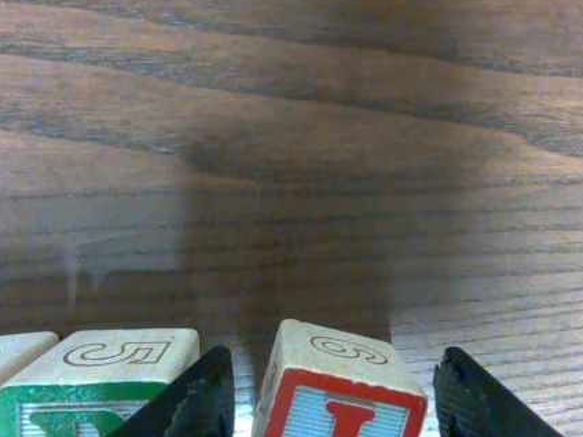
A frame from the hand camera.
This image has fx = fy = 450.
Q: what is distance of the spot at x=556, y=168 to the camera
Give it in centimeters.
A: around 11.2 centimeters
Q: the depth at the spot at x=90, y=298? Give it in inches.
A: around 4.4 inches
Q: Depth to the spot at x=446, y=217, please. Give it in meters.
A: around 0.112 meters
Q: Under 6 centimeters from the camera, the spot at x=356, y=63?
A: no
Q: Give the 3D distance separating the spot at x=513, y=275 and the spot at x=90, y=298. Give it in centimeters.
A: around 10.7 centimeters
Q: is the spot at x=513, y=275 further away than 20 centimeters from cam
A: no
